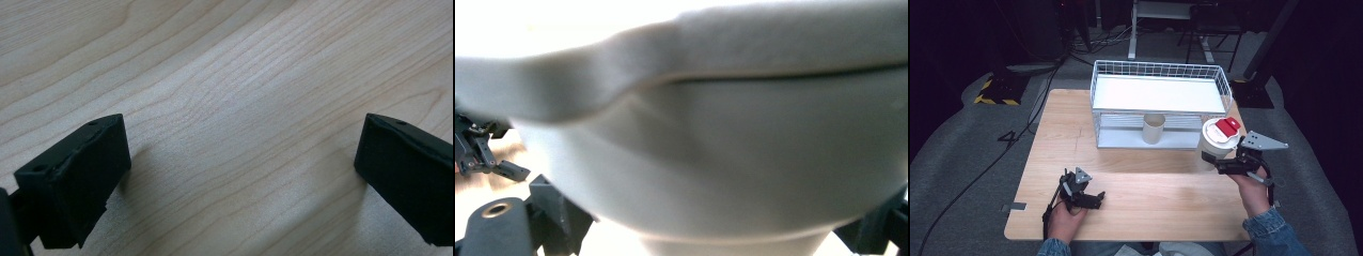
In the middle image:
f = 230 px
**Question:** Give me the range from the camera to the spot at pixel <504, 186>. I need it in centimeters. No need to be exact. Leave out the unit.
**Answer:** 33

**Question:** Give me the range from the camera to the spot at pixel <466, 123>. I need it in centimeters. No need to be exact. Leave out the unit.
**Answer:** 32

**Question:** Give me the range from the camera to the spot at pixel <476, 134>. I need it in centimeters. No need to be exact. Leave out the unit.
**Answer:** 32

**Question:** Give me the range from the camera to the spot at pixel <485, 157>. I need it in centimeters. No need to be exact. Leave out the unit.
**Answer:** 32

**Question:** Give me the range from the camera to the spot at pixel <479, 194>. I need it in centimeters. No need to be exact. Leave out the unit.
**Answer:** 32

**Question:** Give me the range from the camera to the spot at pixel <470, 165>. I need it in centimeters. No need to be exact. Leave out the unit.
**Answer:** 31

